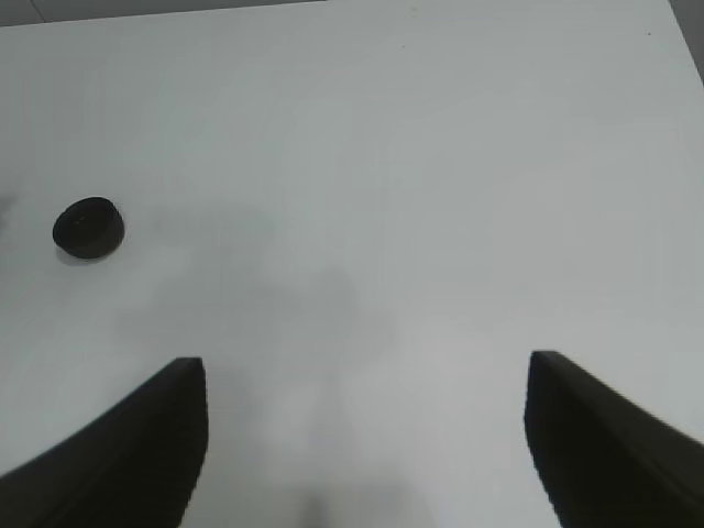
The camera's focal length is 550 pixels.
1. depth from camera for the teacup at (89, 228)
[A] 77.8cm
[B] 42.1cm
B
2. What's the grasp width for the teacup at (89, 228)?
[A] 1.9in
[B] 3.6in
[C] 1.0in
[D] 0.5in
A
